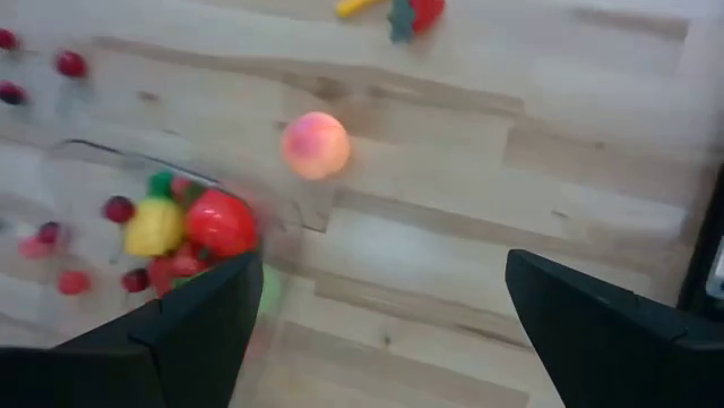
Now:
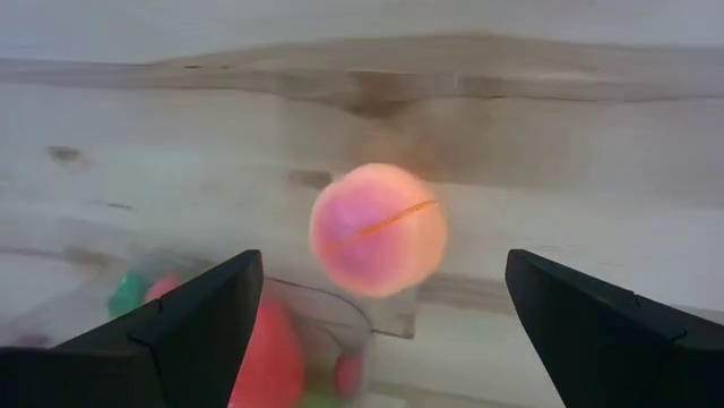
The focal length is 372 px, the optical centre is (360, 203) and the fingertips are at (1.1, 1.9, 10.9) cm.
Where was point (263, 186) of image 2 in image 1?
[259, 127]
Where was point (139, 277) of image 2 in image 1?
[170, 173]
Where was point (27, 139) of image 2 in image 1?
[129, 85]
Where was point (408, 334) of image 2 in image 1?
[324, 230]
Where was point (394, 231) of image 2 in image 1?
[323, 133]
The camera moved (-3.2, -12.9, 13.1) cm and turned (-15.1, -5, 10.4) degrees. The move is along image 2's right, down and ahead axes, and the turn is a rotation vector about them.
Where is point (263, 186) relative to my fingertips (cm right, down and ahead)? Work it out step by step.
Match in image 1: (259, 127)
Lens distortion: small
With the camera's turn undone = (259, 127) rotated by (15.1, 5, -10.4) degrees = (264, 39)
Disparity in y = 39 - 186 = -147 px
Pixels from centre = 39 - 203 = -164 px
Depth = (focal length * move down - pixels from centre * move ahead) / disparity = (372 * (-12.9) - (-164) * 13.1) / (-147) = (-4798.8 - (-2148.4)) / (-147) = -2650.4 / (-147) = 18.0 cm
Right of the camera = (x - centre x) * depth / focal length = (263 - 360) * 18.0 / 372 = -4.7 cm
Down from the camera = (y - centre y) * depth / focal length = (186 - 203) * 18.0 / 372 = -0.8 cm
Offset = (right, down, depth) - fingertips = (-4.7, -0.8, 18.0) - (1.1, 1.9, 10.9) = (-5.8, -2.7, 7.1) cm
Between the fingers? no
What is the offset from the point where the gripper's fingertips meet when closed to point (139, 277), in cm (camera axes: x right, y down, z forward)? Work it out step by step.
Match in image 1: (170, 173)
Lens distortion: small
With the camera's turn undone = (170, 173) rotated by (15.1, 5, -10.4) degrees = (191, 107)
Disparity in y = 107 - 277 = -170 px
Pixels from centre = 107 - 203 = -96 px
Depth = (focal length * move down - pixels from centre * move ahead) / disparity = (372 * (-12.9) - (-96) * 13.1) / (-170) = (-4798.8 - (-1257.6)) / (-170) = -3541.2 / (-170) = 20.8 cm
Right of the camera = (x - centre x) * depth / focal length = (139 - 360) * 20.8 / 372 = -12.4 cm
Down from the camera = (y - centre y) * depth / focal length = (277 - 203) * 20.8 / 372 = 4.1 cm
Offset = (right, down, depth) - fingertips = (-12.4, 4.1, 20.8) - (1.1, 1.9, 10.9) = (-13.5, 2.2, 9.9) cm
Between the fingers? no
